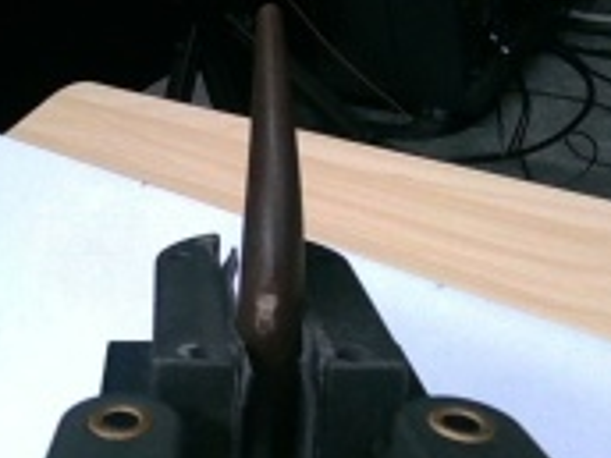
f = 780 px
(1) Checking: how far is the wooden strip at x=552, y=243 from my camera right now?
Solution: 39.9 centimeters
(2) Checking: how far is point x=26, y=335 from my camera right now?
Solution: 39.5 centimeters
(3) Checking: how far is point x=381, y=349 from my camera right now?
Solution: 7.9 centimeters
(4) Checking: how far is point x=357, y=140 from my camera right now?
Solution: 152.6 centimeters
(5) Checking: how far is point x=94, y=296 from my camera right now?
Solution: 40.6 centimeters
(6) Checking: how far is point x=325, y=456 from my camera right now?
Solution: 7.7 centimeters
